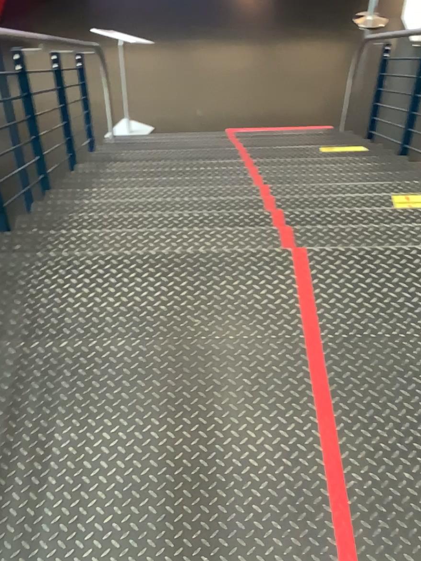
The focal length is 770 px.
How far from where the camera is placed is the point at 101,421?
7.26 feet

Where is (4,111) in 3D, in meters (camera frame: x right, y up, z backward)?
(-0.85, 0.69, -3.08)

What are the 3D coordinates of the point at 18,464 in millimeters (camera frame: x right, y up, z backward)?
(-522, -499, -2110)

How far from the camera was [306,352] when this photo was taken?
83.8 inches

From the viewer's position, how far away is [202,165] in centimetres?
457

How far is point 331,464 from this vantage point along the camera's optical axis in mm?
2096

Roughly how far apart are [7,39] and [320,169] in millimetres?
2136

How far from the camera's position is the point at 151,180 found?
420 cm

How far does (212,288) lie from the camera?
259 centimetres

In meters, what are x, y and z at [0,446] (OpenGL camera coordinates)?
(-0.58, -0.46, -2.15)

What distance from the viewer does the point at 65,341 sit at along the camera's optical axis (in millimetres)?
2409

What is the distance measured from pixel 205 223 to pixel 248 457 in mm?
1348

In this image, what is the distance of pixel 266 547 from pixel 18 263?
4.52 feet

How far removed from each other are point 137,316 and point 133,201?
4.35 feet

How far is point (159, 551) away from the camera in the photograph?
1950 millimetres

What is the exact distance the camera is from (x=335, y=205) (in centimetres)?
352
